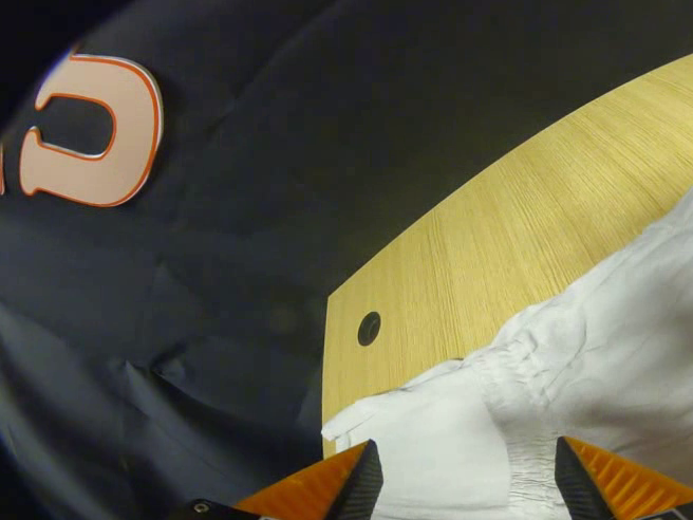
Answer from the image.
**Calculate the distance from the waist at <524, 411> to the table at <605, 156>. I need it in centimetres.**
30.5 centimetres

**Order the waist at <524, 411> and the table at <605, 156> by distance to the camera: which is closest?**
The waist

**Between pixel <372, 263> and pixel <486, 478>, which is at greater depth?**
Pixel <372, 263>

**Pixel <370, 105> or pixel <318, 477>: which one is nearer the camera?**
Pixel <318, 477>

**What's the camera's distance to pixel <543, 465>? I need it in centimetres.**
15.2 centimetres

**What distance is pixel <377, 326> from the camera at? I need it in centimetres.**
47.8 centimetres

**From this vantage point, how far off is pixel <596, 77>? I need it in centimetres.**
27.6 centimetres

